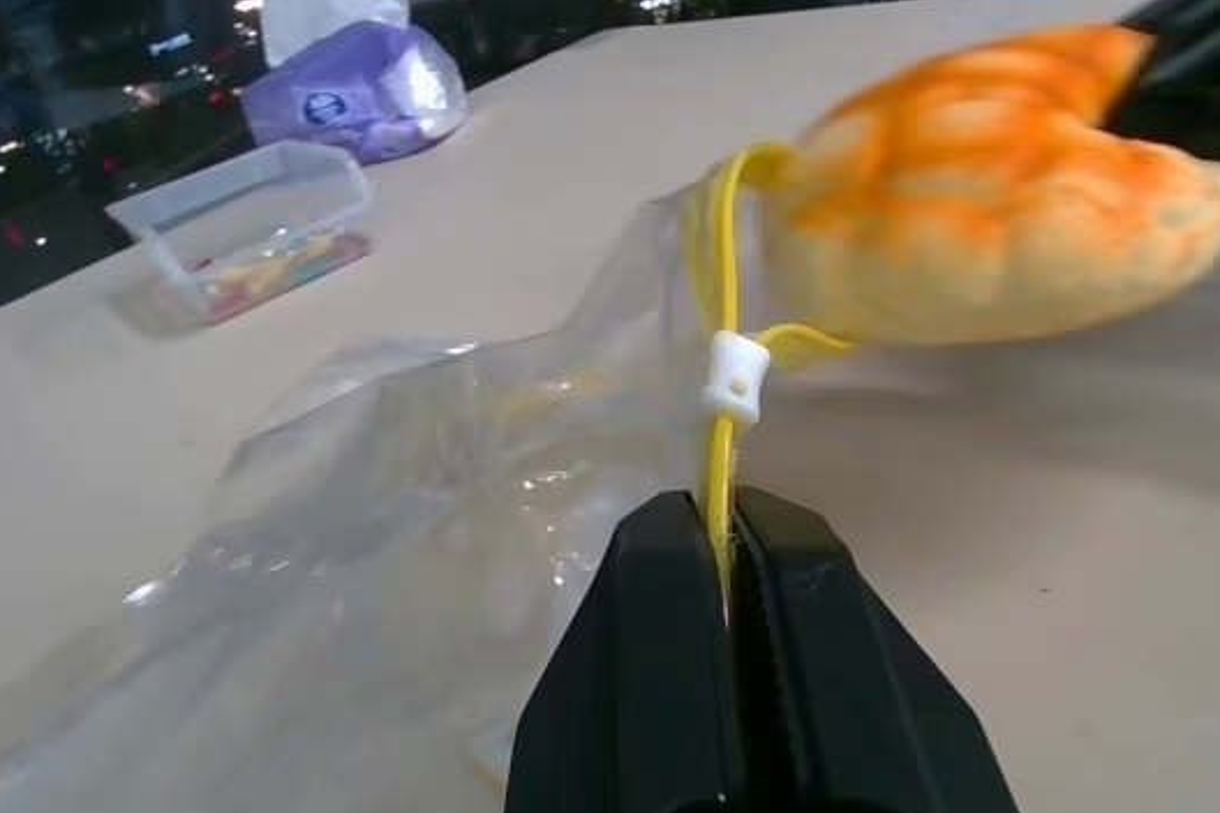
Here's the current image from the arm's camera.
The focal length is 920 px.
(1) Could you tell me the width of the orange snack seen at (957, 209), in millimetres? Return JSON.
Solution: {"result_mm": 64}
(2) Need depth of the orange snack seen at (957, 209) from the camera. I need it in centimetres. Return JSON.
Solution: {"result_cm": 14}
